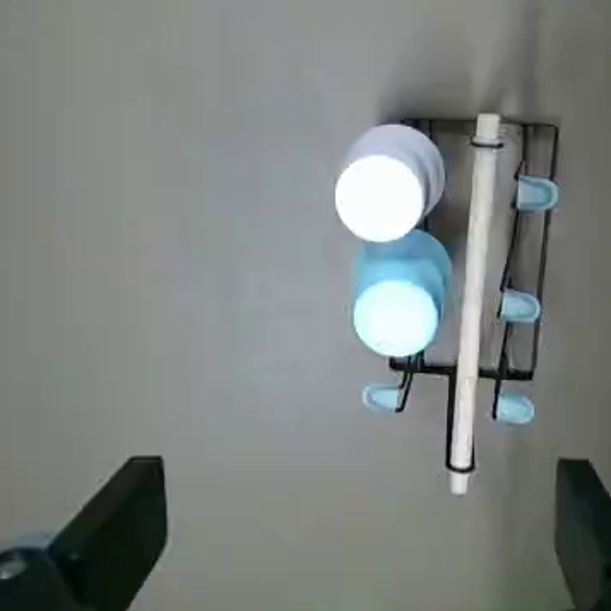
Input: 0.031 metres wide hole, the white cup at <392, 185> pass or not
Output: no
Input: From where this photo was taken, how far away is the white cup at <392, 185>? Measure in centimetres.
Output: 41.4 centimetres
